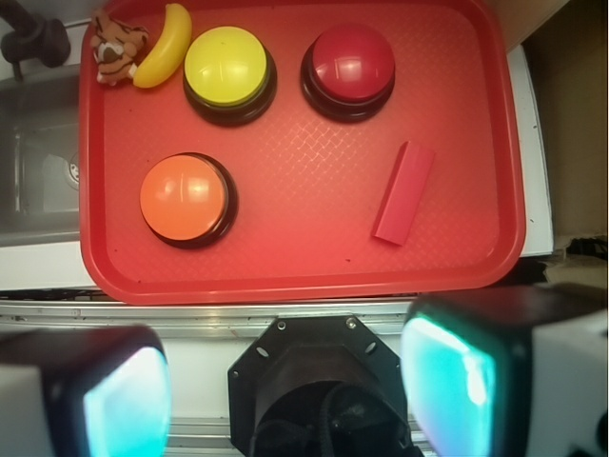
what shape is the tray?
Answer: it's a rectangle with rounded corners.
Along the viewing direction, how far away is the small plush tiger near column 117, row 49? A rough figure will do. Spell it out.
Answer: twenty-eight centimetres
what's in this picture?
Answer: a red tray beside a sink holds yellow, red and orange push buttons, a toy banana, a small tiger-striped toy and a red block, with a gripper at the bottom of the view.
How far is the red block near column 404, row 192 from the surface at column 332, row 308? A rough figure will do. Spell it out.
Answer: thirteen centimetres
